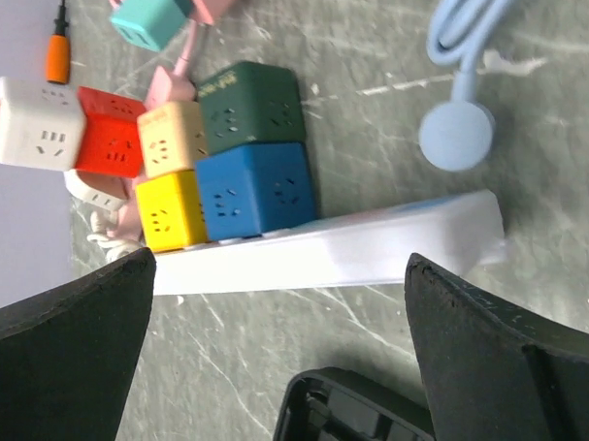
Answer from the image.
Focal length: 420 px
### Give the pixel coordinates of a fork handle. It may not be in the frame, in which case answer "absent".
absent

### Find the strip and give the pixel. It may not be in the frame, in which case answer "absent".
(323,257)

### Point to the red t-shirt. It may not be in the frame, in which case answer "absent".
absent

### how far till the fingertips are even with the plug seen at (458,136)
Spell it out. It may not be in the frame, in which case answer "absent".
Eight centimetres.

